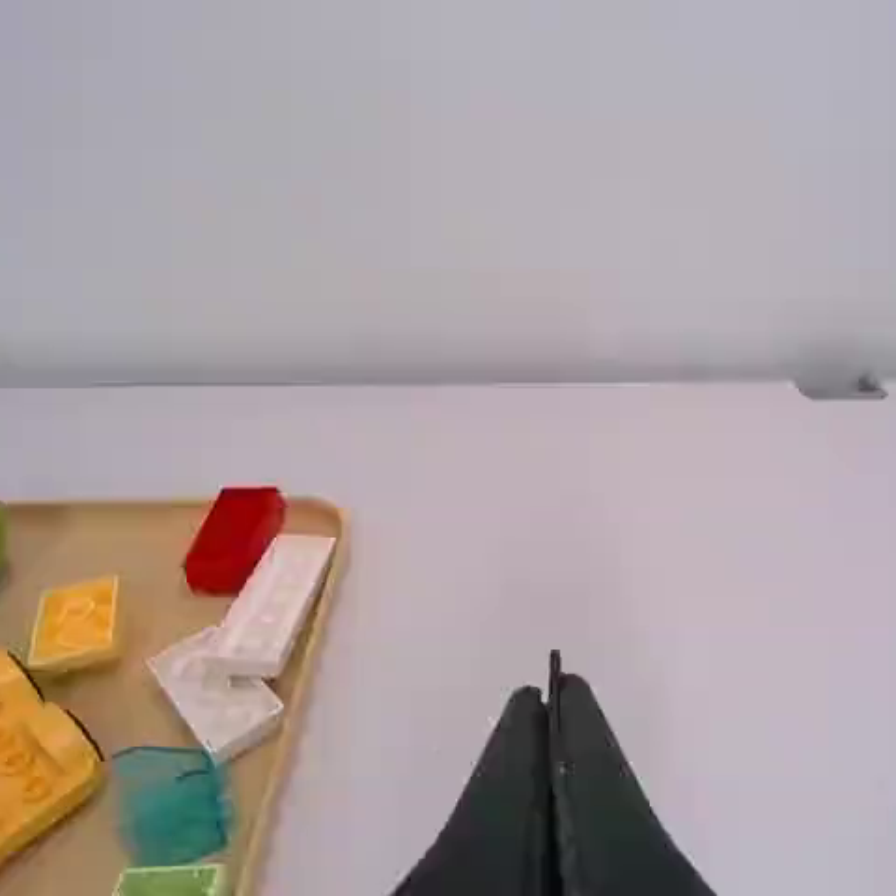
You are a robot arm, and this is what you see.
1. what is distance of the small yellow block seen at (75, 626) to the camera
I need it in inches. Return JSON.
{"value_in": 12.7}
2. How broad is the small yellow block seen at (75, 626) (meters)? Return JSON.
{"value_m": 0.035}
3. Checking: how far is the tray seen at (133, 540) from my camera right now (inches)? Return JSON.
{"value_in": 15.9}
